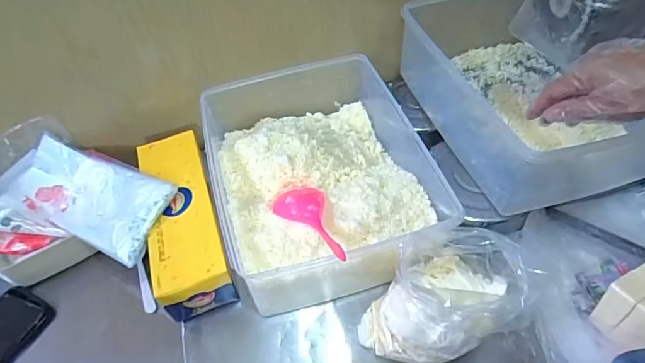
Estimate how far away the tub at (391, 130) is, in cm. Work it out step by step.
Endpoints: (228, 259), (458, 200)
Physical size ≈ 35.4 cm
Size in pixels = √((458 - 228)² + (259 - 200)²) = 237 px
Focal length ≈ 440 px
Distance = focal length × physical size / size in pixels = 440 × 35.4 / 237 = 65.7 cm
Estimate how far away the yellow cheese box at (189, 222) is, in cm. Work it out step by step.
Endpoints: (149, 142), (194, 316)
Physical size ≈ 26.2 cm
Size in pixels = √((194 - 149)² + (316 - 142)²) = 180 px
Distance = focal length × physical size / size in pixels = 440 × 26.2 / 180 = 64.0 cm
